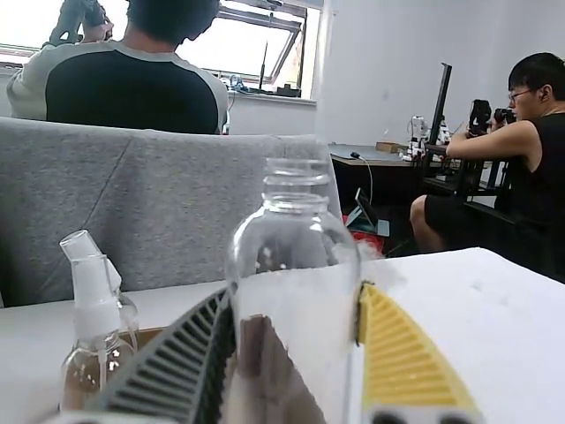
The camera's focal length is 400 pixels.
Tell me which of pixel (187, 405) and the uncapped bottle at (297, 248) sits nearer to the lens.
pixel (187, 405)
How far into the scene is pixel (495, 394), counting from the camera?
around 0.370m
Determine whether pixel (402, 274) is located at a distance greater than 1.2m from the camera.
no
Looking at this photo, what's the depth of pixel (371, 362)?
around 0.095m
